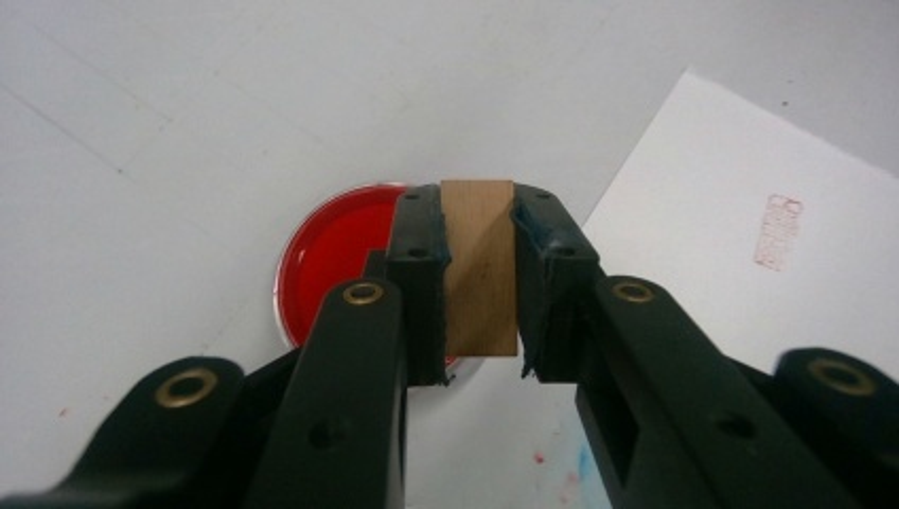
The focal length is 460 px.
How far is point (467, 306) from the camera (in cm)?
10.1
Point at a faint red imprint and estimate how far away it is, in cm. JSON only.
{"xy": [779, 236], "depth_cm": 18.3}
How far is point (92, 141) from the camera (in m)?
0.198
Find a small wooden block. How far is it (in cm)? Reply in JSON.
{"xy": [476, 200], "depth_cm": 10.1}
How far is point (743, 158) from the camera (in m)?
0.193
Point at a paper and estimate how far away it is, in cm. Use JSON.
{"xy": [745, 215], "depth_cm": 18.6}
